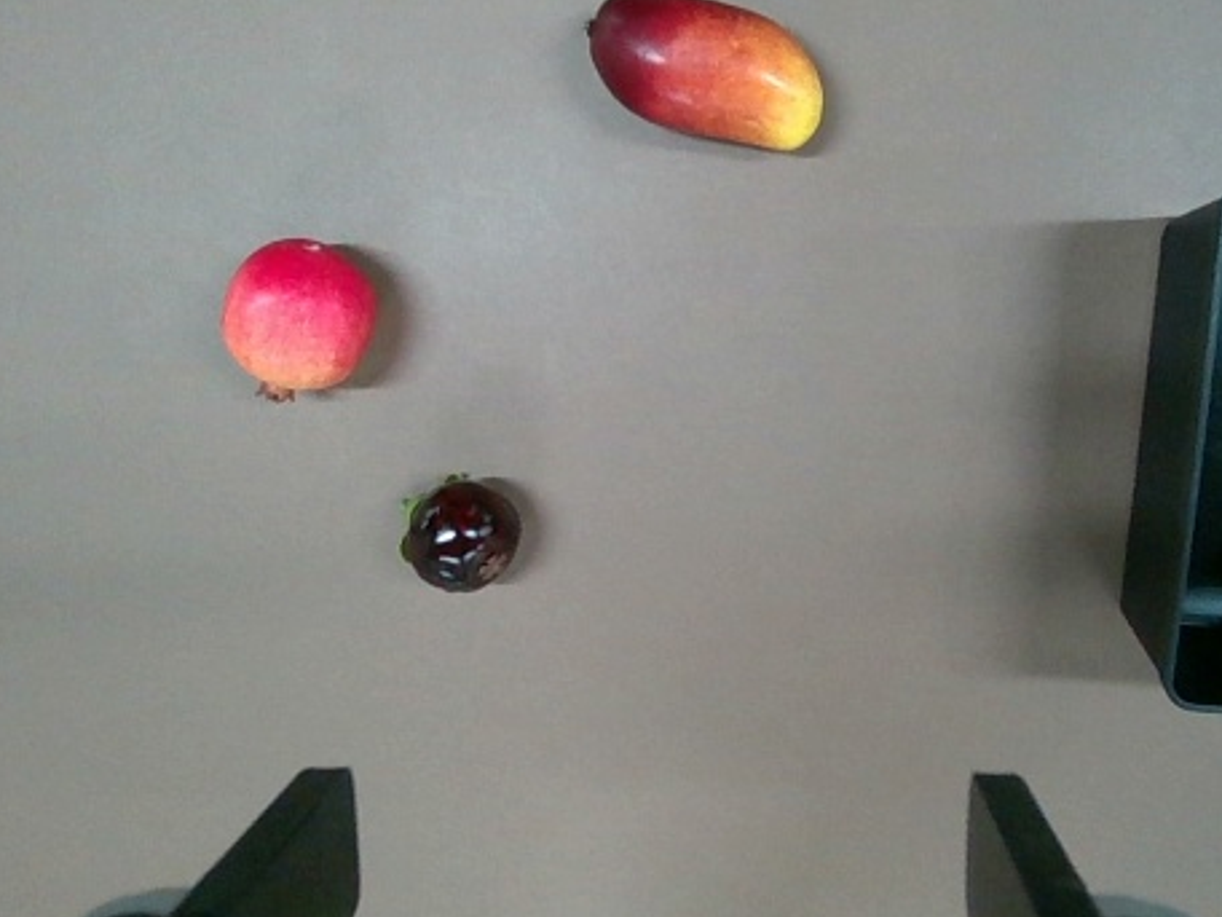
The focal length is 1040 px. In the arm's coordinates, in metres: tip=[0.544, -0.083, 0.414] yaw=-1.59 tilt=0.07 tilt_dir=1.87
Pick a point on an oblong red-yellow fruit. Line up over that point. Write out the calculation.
Oblong red-yellow fruit: pixel (703, 68)
Where the gripper would land: (762, 462)
Gap right in the picture ~ -0.023 m
Gap up in the picture ~ 0.199 m
Picture right, in the arm's axes = (cos(yaw), sin(yaw)) = (cos(-1.59), sin(-1.59)) = (-0.019, -1.000)
Picture up, in the arm's axes = (-sin(yaw), cos(yaw)) = (1.000, -0.019)
Move = gap right * picture right + gap up * picture up = -0.023 * (-0.019, -1.000) + 0.199 * (1.000, -0.019) = (0.199, 0.019) m
Target = tip + move = (0.544, -0.083) + (0.199, 0.019) = (0.743, -0.064) m
Distance to move = sqrt(0.199**2 + 0.019**2) = 0.200 m
Lined up before moving (within 0.02 m)? 0.200 >= 0.02, so no
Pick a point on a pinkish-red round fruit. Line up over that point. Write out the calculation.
Pinkish-red round fruit: pixel (298, 304)
Where the gripper would land: (762, 462)
Gap right in the picture ~ -0.229 m
Gap up in the picture ~ 0.091 m
Picture right, in the arm's axes = (cos(yaw), sin(yaw)) = (cos(-1.59), sin(-1.59)) = (-0.019, -1.000)
Picture up, in the arm's axes = (-sin(yaw), cos(yaw)) = (1.000, -0.019)
Move = gap right * picture right + gap up * picture up = -0.229 * (-0.019, -1.000) + 0.091 * (1.000, -0.019) = (0.095, 0.227) m
Target = tip + move = (0.544, -0.083) + (0.095, 0.227) = (0.639, 0.144) m
Distance to move = sqrt(0.095**2 + 0.227**2) = 0.246 m
Lined up before moving (within 0.02 m)? 0.246 >= 0.02, so no
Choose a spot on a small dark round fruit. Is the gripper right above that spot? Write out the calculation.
Small dark round fruit: pixel (464, 529)
Where the gripper would land: (762, 462)
Gap right in the picture ~ -0.155 m
Gap up in the picture ~ -0.028 m
Picture right, in the arm's axes = (cos(yaw), sin(yaw)) = (cos(-1.59), sin(-1.59)) = (-0.019, -1.000)
Picture up, in the arm's axes = (-sin(yaw), cos(yaw)) = (1.000, -0.019)
Move = gap right * picture right + gap up * picture up = -0.155 * (-0.019, -1.000) + (-0.028) * (1.000, -0.019) = (-0.025, 0.156) m
Target = tip + move = (0.544, -0.083) + (-0.025, 0.156) = (0.519, 0.073) m
Distance to move = sqrt((-0.025)**2 + 0.156**2) = 0.158 m
Lined up (within 0.02 m)? 0.158 >= 0.02, so no
